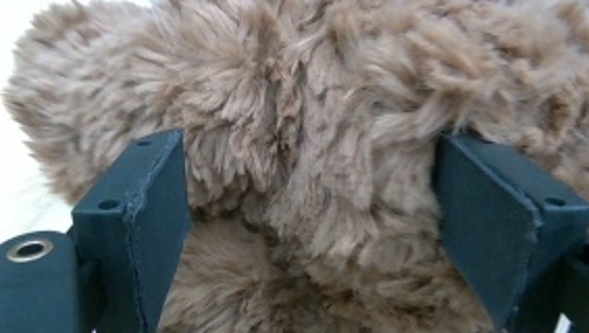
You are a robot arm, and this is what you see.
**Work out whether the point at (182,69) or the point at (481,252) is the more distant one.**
the point at (182,69)

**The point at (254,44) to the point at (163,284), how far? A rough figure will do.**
~6 cm

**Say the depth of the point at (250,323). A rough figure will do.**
~14 cm

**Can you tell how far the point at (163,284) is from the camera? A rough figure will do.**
~9 cm

